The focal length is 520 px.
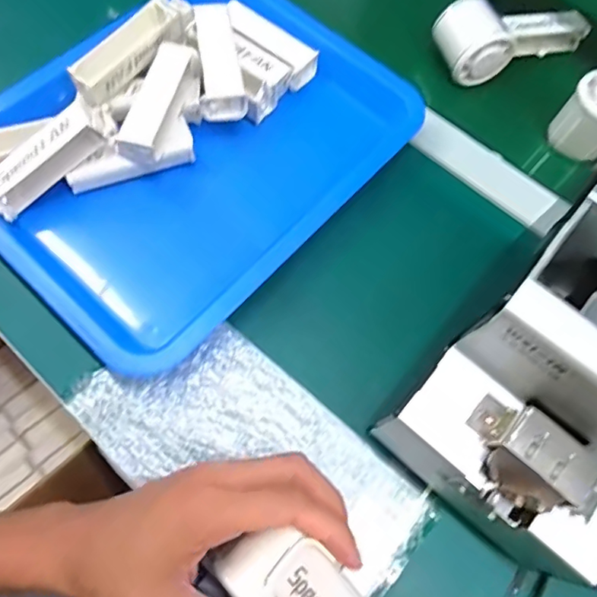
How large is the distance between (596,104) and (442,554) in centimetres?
36.9

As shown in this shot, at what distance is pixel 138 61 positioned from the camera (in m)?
0.401

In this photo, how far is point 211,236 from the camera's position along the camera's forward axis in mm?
483

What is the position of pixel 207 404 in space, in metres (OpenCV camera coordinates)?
(-0.063, 0.072, 0.358)

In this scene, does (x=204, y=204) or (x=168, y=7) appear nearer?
(x=168, y=7)

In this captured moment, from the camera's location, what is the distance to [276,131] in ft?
1.516

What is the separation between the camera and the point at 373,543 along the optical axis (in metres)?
0.341

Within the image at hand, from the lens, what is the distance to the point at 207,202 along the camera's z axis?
1.532 ft

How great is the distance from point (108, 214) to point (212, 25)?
18.1 centimetres

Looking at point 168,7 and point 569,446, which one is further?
point 168,7

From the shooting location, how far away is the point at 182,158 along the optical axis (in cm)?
40.9

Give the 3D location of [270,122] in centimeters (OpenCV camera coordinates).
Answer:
(-2.6, -16.0, 45.7)

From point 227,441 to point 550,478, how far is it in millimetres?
189

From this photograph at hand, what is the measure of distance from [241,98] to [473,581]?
1.209ft

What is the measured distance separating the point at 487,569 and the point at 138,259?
0.353 metres

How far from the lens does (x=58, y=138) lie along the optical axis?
35.7cm

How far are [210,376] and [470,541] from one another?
19.8 cm

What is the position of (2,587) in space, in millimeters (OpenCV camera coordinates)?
(-161, 156, 284)

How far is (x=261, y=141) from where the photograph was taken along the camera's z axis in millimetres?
462

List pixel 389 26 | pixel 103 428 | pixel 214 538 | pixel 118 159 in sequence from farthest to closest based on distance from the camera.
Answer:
1. pixel 389 26
2. pixel 118 159
3. pixel 103 428
4. pixel 214 538

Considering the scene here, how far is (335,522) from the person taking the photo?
0.280 metres

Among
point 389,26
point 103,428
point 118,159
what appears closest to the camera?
point 103,428
